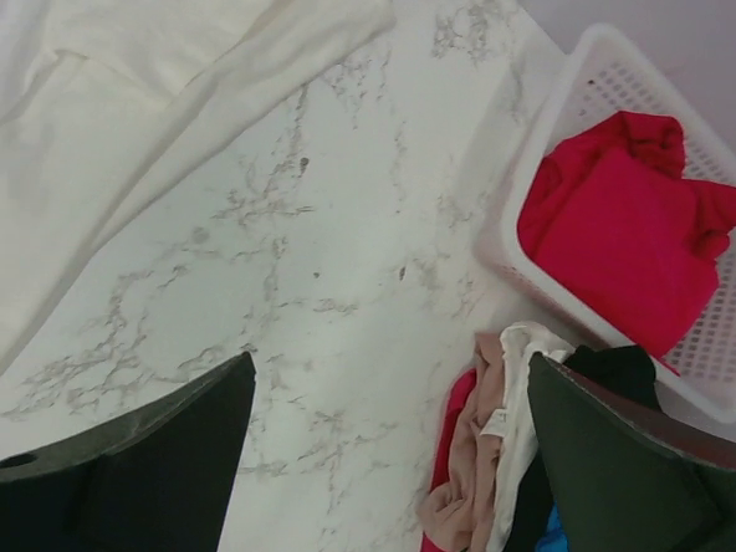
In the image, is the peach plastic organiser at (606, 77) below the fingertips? No.
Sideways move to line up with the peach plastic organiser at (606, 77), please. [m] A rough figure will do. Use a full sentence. The sideways correction needed to align the end effector with the peach plastic organiser at (606, 77) is 0.21 meters to the right.
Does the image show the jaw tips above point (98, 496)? Yes.
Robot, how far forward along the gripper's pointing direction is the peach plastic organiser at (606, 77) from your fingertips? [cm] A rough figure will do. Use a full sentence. The peach plastic organiser at (606, 77) lies ahead of the gripper tips, along the gripper axis, by 38 centimeters.
